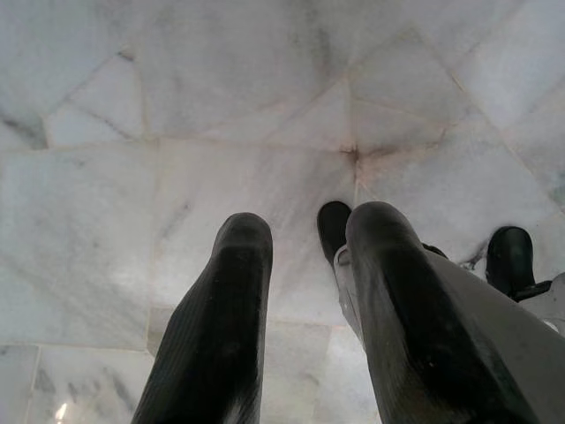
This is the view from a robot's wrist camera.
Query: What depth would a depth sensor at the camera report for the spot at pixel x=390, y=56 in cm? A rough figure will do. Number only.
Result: 63
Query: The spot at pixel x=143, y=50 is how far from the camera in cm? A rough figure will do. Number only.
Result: 66
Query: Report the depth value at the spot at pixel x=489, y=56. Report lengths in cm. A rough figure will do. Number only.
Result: 62
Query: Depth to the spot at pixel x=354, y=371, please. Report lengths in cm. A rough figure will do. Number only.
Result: 67
